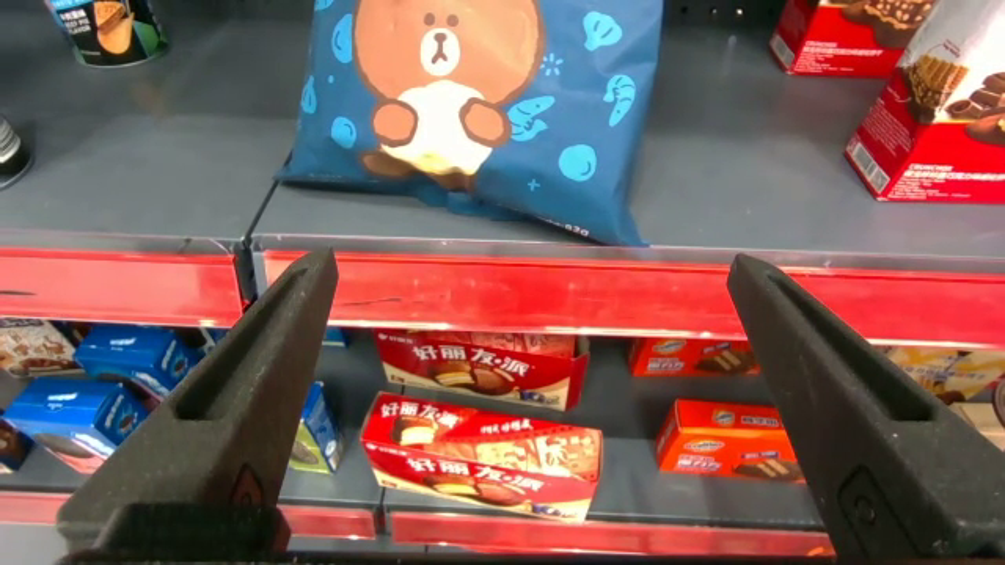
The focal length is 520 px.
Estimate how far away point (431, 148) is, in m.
0.218
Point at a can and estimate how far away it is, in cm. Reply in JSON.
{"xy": [113, 30], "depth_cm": 36.5}
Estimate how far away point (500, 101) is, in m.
0.209
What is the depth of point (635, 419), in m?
0.618
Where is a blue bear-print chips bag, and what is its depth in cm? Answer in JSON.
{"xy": [476, 99], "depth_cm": 20.9}
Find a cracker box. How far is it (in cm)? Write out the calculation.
Pixel: (511, 463)
Edges: (361, 437), (598, 478)
Size in pixels = sqrt((598 - 361)**2 + (478 - 437)**2) = 241 px
Real size ~ 22.7 cm
Depth = focal length * real size / size in pixels = 520 * 22.7 / 241 = 49.0 cm
